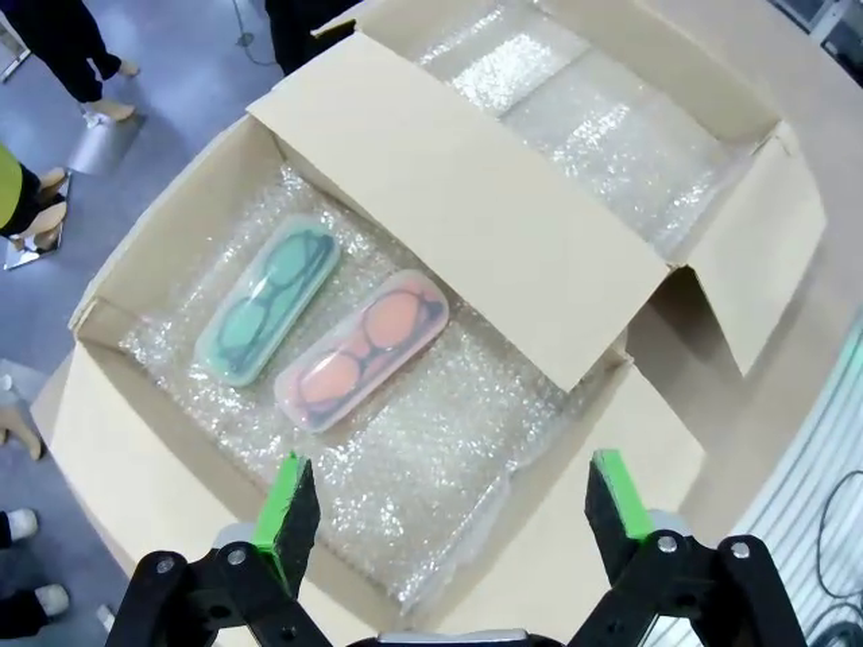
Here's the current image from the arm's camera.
1. What gripper opening do I need for the pale pink eyeglass case located at 362,349? Round it. Reply in plain English.
The width of the pale pink eyeglass case located at 362,349 is 7 cm.
2. How long is the mint green eyeglass case located at 267,302? Round it. Reply in plain English.
At its longest, the mint green eyeglass case located at 267,302 measures roughly 17 cm.
3. How far off is the pale pink eyeglass case located at 362,349 from whoever took this picture? Round it. Reply in plain English.
As far as I can tell, the pale pink eyeglass case located at 362,349 is 43 cm from the camera.
4. I'd like to know the distance between the mint green eyeglass case located at 267,302 and the pale pink eyeglass case located at 362,349. Round it. Reply in plain English.
Going straight from the mint green eyeglass case located at 267,302 to the pale pink eyeglass case located at 362,349 covers 9 cm.
